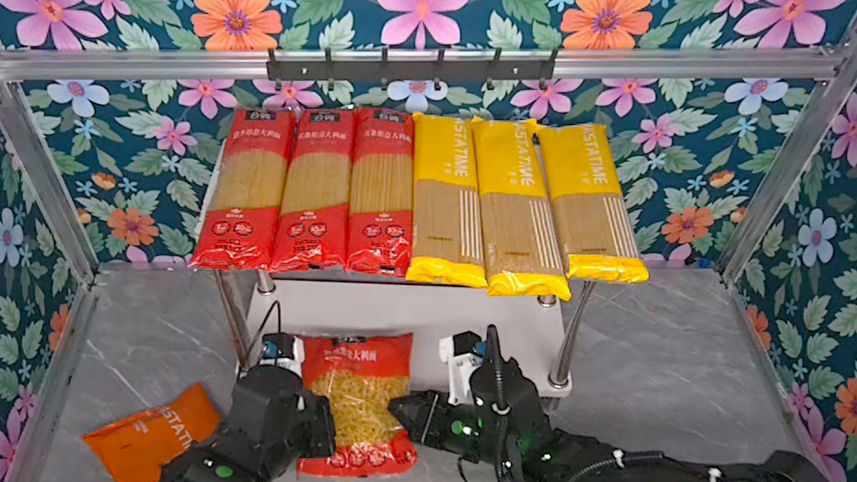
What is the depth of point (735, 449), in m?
1.003
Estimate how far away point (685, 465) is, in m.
0.565
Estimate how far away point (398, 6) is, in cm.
90.1
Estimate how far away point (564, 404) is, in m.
1.050
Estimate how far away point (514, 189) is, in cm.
79.8
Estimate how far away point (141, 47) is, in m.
0.940
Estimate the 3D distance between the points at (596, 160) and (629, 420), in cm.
44.2
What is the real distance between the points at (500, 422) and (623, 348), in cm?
51.7
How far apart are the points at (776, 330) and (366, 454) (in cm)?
77.2
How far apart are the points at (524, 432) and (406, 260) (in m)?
0.220
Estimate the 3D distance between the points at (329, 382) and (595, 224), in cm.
37.4
